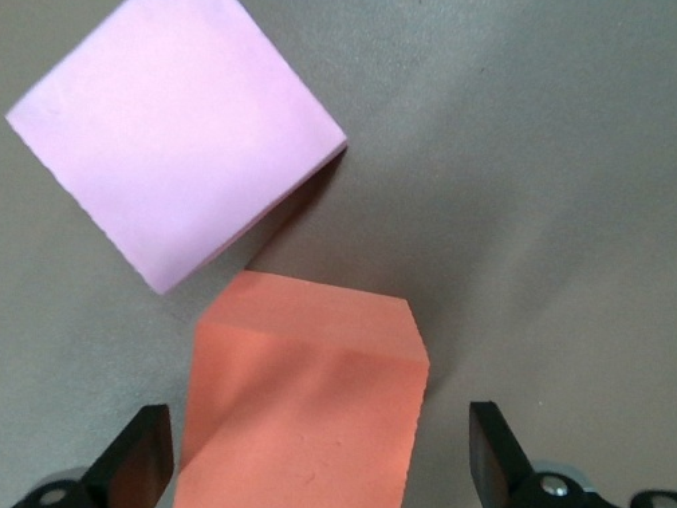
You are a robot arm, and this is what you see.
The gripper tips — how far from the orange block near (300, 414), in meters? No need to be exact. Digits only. 0.03
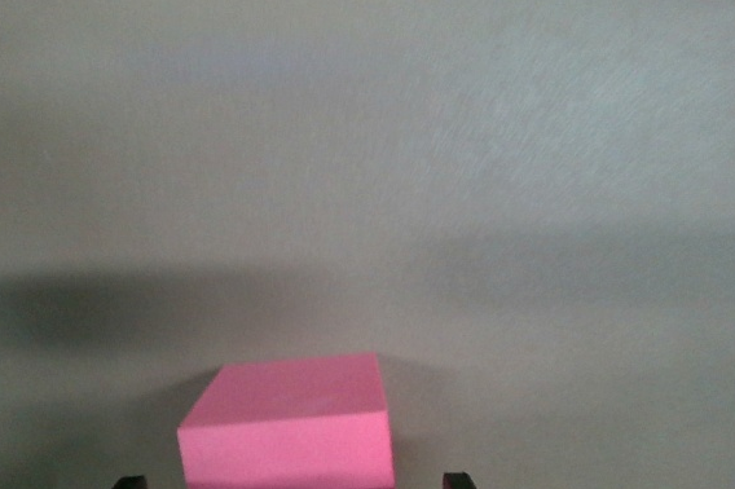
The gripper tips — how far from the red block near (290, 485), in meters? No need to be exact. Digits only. 0.03
